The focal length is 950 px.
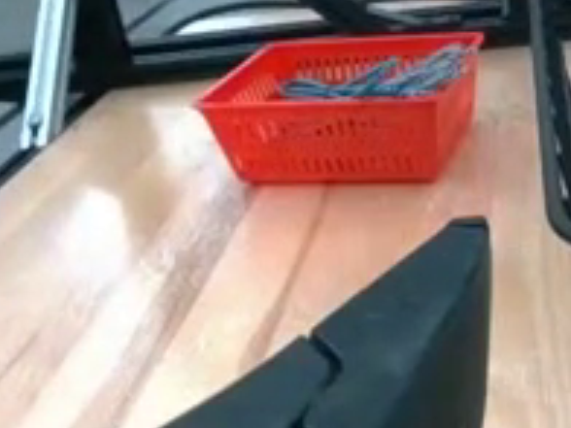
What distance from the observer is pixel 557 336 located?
15.36 inches

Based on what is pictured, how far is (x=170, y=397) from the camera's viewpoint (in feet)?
1.385

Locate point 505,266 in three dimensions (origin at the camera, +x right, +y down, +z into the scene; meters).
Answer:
(0.104, 0.026, 0.449)

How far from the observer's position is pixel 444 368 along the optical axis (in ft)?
0.256

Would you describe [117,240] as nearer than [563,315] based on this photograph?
No

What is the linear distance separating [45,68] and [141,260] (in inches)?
10.74

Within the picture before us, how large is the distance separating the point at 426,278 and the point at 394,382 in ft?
0.068

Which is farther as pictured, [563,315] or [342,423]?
[563,315]

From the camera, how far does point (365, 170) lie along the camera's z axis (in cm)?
55.8

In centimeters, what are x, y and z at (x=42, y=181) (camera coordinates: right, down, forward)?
(-15.1, -2.3, 67.5)

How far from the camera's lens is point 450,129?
550mm

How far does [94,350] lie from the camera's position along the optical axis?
1.542ft

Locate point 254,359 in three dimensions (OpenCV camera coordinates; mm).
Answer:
(-10, 61, 431)

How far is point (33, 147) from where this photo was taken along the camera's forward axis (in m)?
0.736

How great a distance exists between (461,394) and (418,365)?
1.7 centimetres

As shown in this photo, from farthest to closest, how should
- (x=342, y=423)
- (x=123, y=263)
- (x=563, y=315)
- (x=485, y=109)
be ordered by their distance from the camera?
(x=485, y=109), (x=123, y=263), (x=563, y=315), (x=342, y=423)

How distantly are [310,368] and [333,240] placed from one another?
44.0 cm

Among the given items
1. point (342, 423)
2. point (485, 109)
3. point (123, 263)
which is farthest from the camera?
point (485, 109)

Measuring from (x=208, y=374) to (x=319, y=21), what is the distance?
0.434 metres

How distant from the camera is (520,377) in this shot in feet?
1.226

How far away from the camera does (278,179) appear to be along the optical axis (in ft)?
1.914

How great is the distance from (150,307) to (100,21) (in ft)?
1.226
